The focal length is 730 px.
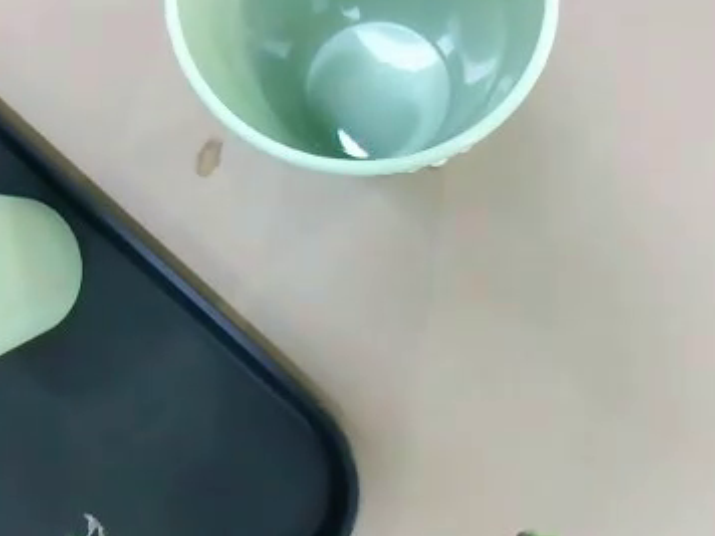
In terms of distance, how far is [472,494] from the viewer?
1.043 ft

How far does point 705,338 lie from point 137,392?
0.262 metres

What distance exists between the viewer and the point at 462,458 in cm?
31.7

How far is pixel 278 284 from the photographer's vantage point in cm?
31.7

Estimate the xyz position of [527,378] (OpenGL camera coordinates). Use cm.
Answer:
(7.5, -4.7, -31.3)

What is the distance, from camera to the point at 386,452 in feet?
1.046

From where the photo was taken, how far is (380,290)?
0.314 m

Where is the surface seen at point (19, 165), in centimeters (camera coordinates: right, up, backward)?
(-15.8, 5.2, -31.8)

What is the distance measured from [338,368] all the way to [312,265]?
4.6cm

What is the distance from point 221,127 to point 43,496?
20.1cm

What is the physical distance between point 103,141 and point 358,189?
0.118 m

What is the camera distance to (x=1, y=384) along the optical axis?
325 millimetres

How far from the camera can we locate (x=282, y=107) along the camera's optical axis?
248mm

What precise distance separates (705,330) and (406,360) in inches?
5.44

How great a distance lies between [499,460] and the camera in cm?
31.6

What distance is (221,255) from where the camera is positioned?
317 mm

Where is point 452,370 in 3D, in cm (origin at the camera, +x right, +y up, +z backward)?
(4.2, -4.4, -31.5)

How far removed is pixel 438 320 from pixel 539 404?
0.059 metres
